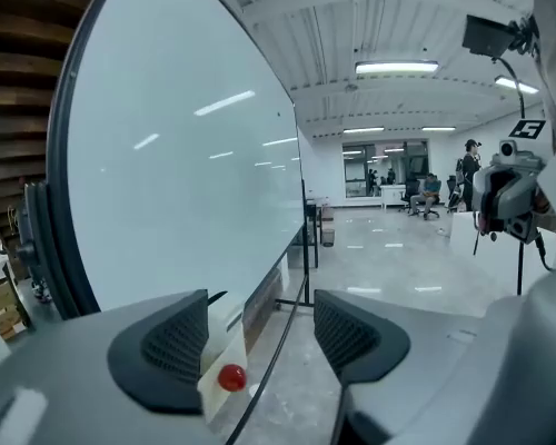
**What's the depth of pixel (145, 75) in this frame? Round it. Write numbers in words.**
fourteen centimetres

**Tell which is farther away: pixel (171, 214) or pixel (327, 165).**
pixel (327, 165)

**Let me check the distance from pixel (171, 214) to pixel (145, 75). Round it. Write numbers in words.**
twenty-one centimetres

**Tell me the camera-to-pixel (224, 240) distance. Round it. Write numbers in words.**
thirty-three centimetres

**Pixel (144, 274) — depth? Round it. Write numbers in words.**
seventeen centimetres

